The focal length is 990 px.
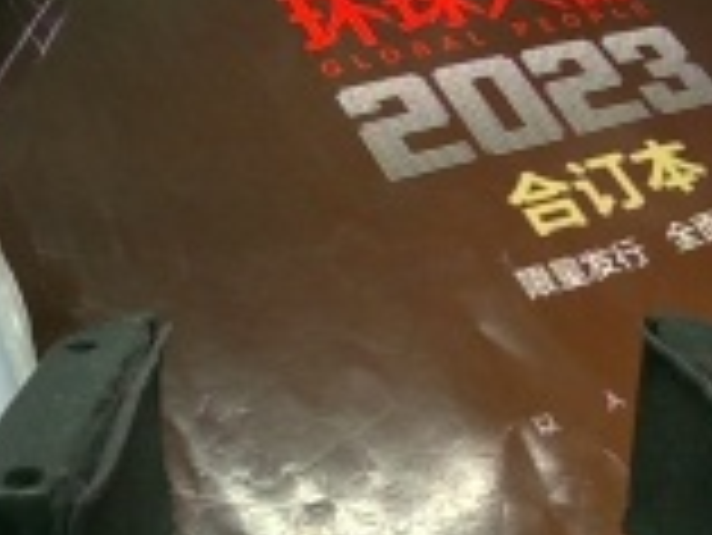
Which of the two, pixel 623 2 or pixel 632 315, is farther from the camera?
pixel 623 2

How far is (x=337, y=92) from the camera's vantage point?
180 millimetres

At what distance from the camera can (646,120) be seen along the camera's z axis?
19.2 centimetres

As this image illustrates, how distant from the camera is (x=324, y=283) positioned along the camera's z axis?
6.02 inches

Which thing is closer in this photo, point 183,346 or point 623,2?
point 183,346

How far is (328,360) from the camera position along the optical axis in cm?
14.4

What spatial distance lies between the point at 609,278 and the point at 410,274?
1.36 inches

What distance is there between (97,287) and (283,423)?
0.112 ft

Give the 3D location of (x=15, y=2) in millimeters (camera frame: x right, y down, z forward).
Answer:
(-58, -45, 169)

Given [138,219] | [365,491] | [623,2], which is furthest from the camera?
[623,2]

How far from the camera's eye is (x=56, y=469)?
0.070 m

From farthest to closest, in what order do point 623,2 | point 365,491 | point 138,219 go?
point 623,2
point 138,219
point 365,491

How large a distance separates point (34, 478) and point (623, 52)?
6.49 inches

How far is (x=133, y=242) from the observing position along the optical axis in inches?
5.89

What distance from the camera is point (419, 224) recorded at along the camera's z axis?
16.4 cm

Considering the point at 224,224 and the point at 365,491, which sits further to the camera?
the point at 224,224

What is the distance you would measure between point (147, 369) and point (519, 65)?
12.6 cm

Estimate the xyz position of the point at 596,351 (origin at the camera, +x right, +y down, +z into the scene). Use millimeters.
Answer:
(38, 13, 155)

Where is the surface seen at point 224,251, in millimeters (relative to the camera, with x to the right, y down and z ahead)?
(-20, -2, 153)

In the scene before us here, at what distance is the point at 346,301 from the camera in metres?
0.152

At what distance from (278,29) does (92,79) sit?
0.038 metres

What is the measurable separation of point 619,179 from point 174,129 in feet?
0.261

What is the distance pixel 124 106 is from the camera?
0.545ft
